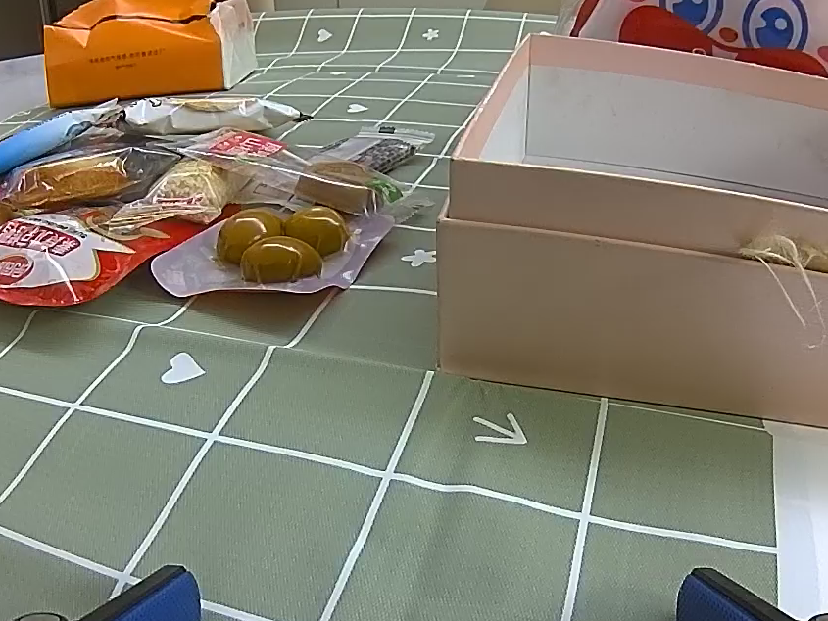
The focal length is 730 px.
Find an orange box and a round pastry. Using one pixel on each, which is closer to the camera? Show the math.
Orange box: at (170, 35), depth ≈ 46.4 cm
Round pastry: at (251, 225), depth ≈ 26.7 cm
Depths: 26.7 < 46.4
Closer: round pastry
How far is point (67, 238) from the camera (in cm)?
25.4
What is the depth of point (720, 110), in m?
0.324
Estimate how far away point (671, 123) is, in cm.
33.3
